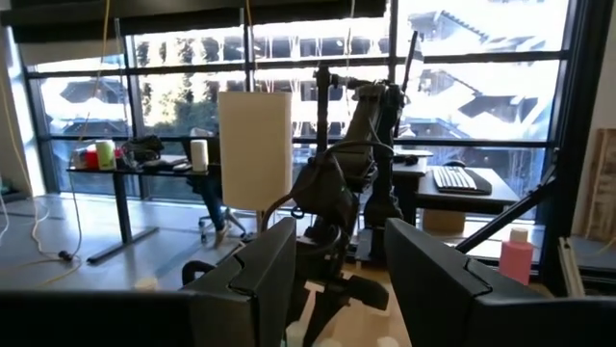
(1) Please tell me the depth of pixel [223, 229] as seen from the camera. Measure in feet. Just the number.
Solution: 10.2
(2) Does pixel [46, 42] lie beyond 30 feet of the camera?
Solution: No
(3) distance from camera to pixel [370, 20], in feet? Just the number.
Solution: 10.0
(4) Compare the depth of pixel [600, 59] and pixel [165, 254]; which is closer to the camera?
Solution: pixel [600, 59]
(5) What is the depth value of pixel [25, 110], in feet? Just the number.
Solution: 12.8
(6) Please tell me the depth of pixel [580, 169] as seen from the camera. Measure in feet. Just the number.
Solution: 2.0
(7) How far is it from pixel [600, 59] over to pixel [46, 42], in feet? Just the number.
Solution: 16.7
